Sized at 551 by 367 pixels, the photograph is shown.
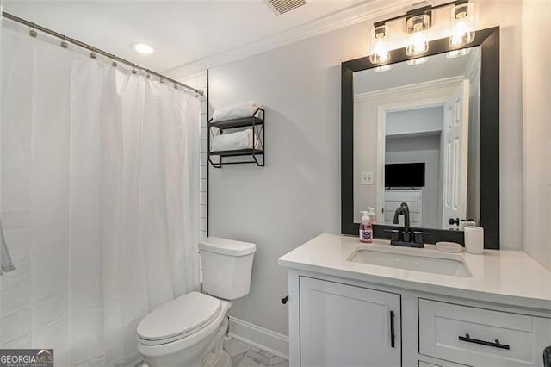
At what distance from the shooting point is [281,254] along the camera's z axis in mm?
1778

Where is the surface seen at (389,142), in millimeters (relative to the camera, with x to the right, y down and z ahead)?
(673, -241, 1459)

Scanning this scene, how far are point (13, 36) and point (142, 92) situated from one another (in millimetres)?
640

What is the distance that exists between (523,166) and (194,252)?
2160 mm

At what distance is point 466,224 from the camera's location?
4.19 feet

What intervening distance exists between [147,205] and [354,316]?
1.49 metres

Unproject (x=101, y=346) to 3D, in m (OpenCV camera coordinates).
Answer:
(-1.02, 0.95, 1.45)

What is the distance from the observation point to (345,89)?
155 cm

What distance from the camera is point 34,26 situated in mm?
1188

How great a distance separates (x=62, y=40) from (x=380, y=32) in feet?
5.78

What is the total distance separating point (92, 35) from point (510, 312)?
8.88ft

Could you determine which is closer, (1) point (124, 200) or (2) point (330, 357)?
(2) point (330, 357)

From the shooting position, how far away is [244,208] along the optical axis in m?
1.96

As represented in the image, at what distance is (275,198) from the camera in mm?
1811

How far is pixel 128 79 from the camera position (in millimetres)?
1629

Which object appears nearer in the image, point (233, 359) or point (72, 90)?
point (72, 90)

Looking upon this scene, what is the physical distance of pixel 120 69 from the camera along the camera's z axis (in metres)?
1.59

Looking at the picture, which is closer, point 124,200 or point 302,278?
point 302,278

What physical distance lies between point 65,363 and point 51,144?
117 cm

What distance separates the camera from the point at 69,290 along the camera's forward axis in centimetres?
135

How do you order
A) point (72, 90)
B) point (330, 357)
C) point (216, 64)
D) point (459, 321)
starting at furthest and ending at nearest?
point (216, 64) > point (72, 90) > point (330, 357) > point (459, 321)

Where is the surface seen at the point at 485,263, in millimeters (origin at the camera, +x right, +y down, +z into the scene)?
(899, 342, 1062)

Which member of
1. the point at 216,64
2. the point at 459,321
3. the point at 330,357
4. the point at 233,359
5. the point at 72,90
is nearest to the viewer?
the point at 459,321
